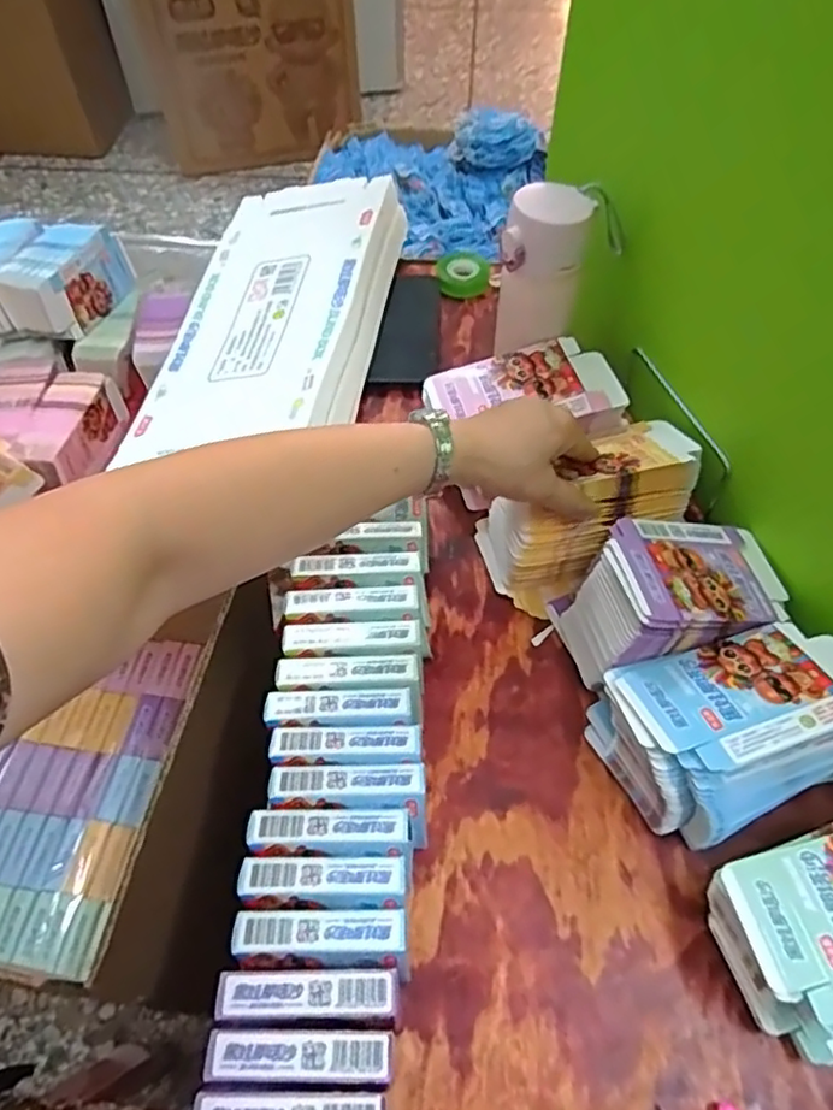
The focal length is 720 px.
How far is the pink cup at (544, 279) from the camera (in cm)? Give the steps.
Opposite edges: (553, 183), (514, 352)
True size ≈ 14.8 cm
Size in pixels = √((553 − 514)² + (352 − 183)²) = 173 px
Distance = focal length × true size / size in pixels = 720 × 14.8 / 173 = 61.6 cm
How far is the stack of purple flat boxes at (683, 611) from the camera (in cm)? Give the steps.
Opposite edges: (555, 628), (759, 549)
True size ≈ 15.6 cm
Size in pixels = √((759 − 555)² + (628 − 549)²) = 219 px
Distance = focal length × true size / size in pixels = 720 × 15.6 / 219 = 51.3 cm
